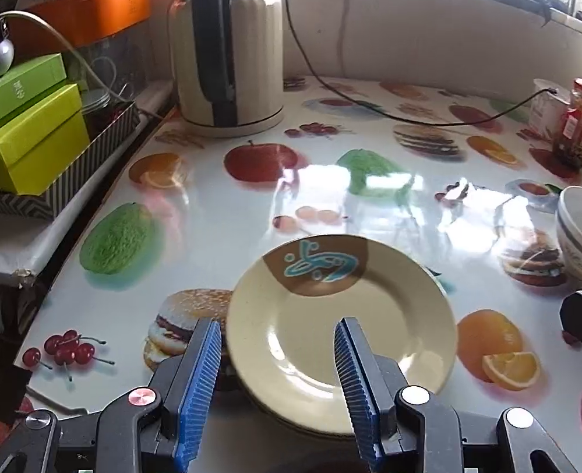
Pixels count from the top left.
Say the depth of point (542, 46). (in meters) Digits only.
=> 0.500
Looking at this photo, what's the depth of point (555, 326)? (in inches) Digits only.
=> 9.6
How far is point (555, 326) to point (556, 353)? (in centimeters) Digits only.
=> 2.8
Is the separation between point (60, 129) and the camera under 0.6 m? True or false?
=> true
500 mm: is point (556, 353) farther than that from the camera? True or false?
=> false
